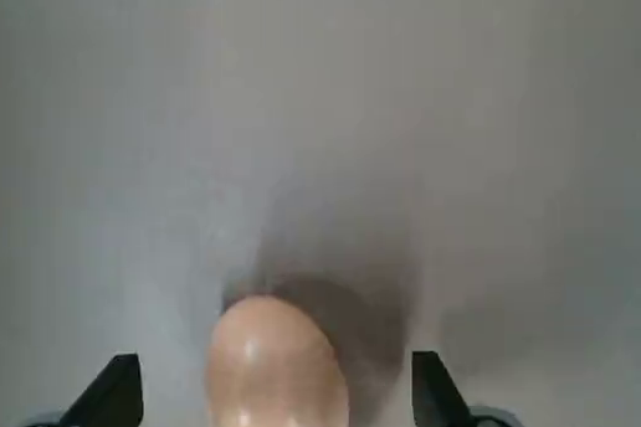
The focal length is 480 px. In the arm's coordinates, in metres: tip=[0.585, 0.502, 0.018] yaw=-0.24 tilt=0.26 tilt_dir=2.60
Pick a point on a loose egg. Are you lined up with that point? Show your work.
Loose egg: pixel (278, 389)
Spot straight below the gripper: (280, 357)
Offset right in the image ≈ 0.006 m
Offset up in the image ≈ -0.001 m
Image right, in the arm's axes = (cos(yaw), sin(yaw)) = (cos(-0.24), sin(-0.24)) = (0.971, -0.238)
Image up, in the arm's axes = (-sin(yaw), cos(yaw)) = (0.238, 0.971)
Move = offset right × image right + offset up × image up = 0.006 × (0.971, -0.238) + (-0.001) × (0.238, 0.971) = (0.006, -0.002) m
New position = tip + move = (0.585, 0.502) + (0.006, -0.002) = (0.591, 0.500) m
Length of the move = √(0.006² + (-0.002)²) = 0.006 m
Lined up (within 0.02 m)? 0.006 < 0.02, so yes
